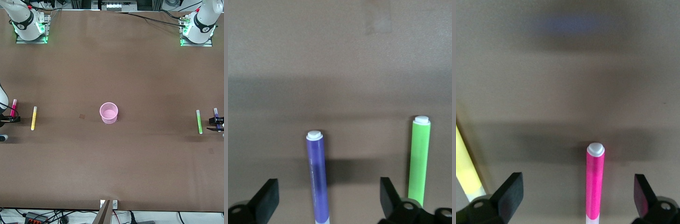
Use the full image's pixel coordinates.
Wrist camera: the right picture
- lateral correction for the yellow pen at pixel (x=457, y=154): Left: 10.7cm
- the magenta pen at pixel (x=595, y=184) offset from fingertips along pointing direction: 1.4cm
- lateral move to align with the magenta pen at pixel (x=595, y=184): Right: 1.3cm
